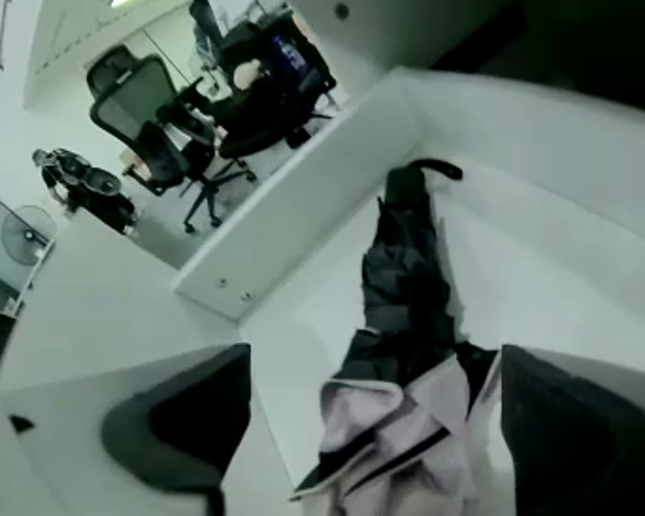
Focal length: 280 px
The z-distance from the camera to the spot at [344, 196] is 26cm.
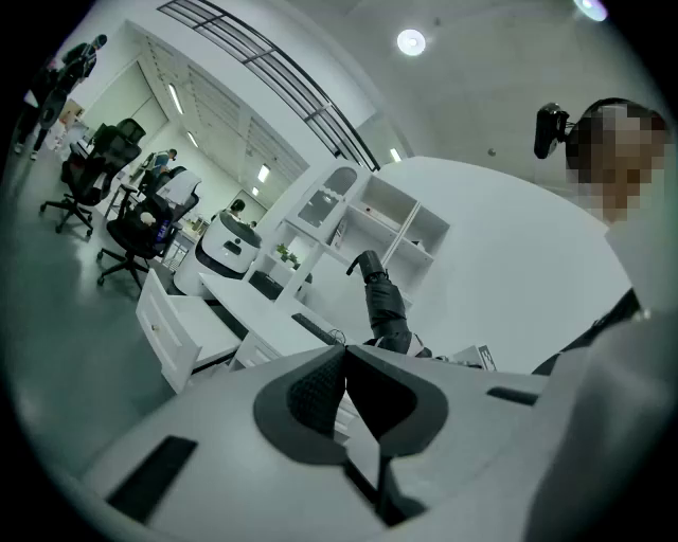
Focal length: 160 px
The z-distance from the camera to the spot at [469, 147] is 221cm.
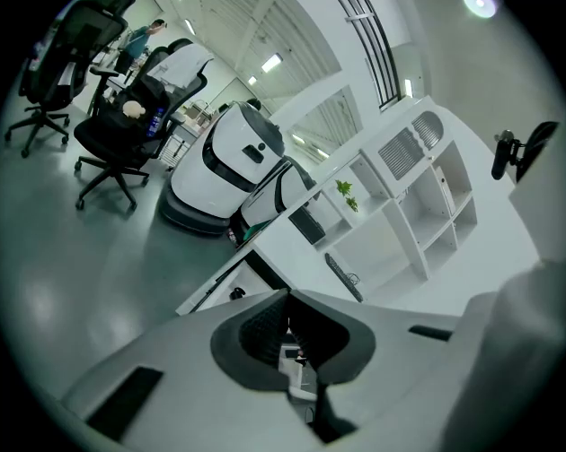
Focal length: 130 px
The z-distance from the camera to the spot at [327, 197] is 62cm.
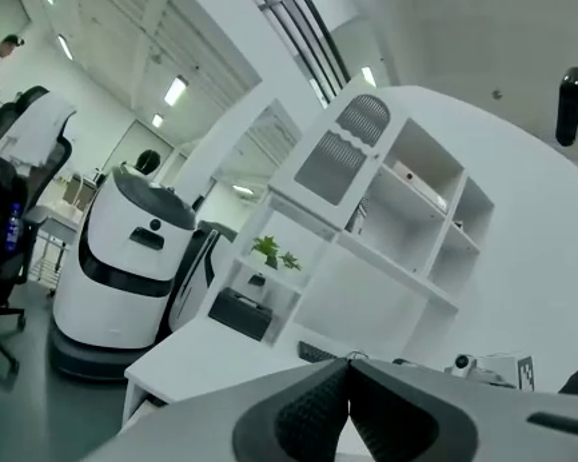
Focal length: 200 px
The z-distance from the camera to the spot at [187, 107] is 356cm.
